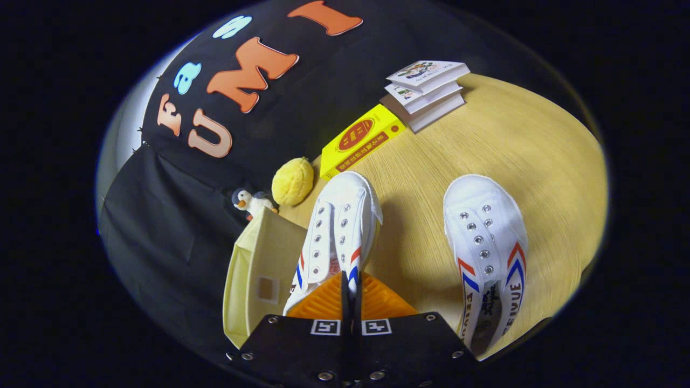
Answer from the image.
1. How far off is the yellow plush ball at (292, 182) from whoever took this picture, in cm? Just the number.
51.0
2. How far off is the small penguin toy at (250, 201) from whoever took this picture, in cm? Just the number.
67.3
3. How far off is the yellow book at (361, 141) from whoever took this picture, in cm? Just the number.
42.8
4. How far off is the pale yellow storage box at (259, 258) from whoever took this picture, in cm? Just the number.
17.8
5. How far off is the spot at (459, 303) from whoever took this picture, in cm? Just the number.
13.6
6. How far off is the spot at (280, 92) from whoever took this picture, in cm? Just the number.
54.5
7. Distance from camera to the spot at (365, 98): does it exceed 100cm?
no
